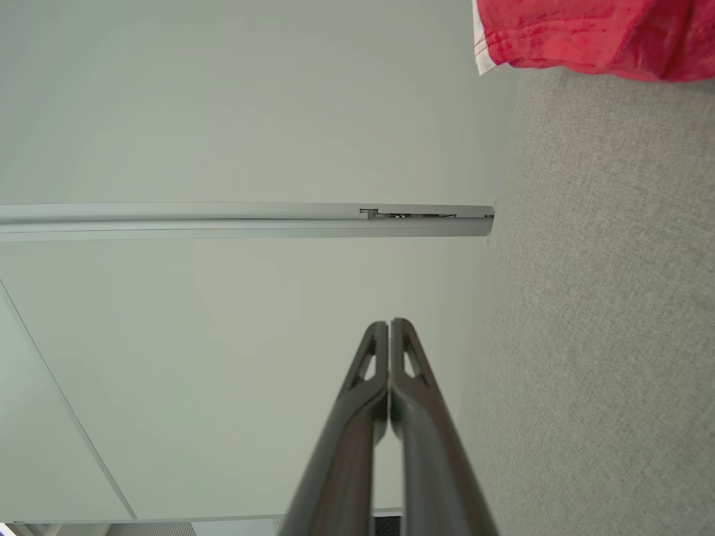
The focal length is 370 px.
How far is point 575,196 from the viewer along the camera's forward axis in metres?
0.235

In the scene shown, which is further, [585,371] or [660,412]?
[585,371]

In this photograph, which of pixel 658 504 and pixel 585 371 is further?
pixel 585 371

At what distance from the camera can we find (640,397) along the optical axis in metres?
0.161

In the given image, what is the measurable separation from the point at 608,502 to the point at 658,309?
0.112 m

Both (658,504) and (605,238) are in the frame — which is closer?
(658,504)

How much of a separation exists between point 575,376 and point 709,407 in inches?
3.86

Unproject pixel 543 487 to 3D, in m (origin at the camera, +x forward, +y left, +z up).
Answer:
(0.258, -0.141, -0.167)

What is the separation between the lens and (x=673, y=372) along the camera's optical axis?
0.143m

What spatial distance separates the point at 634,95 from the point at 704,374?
5.52 inches

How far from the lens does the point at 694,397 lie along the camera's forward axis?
131 millimetres

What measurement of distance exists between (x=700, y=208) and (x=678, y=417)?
0.285 feet

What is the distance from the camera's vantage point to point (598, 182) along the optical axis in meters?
0.210

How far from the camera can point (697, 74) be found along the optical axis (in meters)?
0.119

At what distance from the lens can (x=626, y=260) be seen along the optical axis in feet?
0.589

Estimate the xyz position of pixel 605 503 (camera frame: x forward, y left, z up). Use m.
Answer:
(0.181, -0.136, -0.130)

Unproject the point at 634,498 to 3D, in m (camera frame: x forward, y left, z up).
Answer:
(0.158, -0.134, -0.112)

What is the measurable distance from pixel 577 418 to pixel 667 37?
20.2cm

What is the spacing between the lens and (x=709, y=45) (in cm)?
11.2

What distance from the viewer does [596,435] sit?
0.638 feet

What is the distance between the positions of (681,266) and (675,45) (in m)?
0.084
